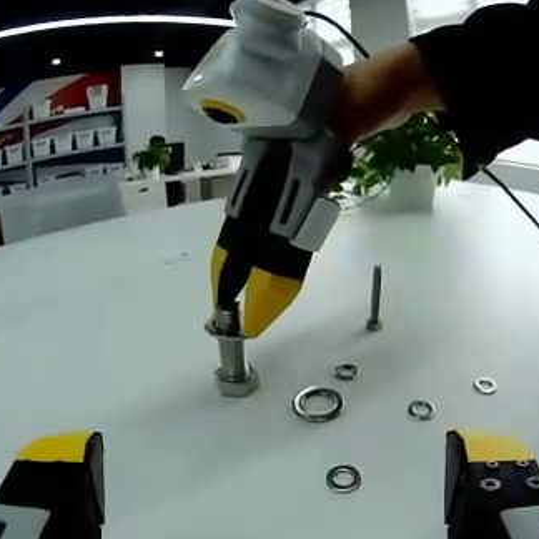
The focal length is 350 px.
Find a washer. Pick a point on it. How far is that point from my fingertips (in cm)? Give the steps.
Where the fingertips would meet: pixel (275, 447), depth ≈ 11.6 cm
Washer: pixel (316, 391), depth ≈ 24.7 cm
Forward = object depth - fingertip depth = 24.7 - 11.6 = 13.1 cm
Right of the fingertips ≈ 3.4 cm
Down from the fingertips ≈ 2.1 cm
Straight-line distance = √(forward² + right² + down²) = √(13.1² + 3.4² + 2.1²) = 13.7 cm
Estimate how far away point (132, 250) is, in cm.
65.8
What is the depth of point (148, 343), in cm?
32.4
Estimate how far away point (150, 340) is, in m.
0.33
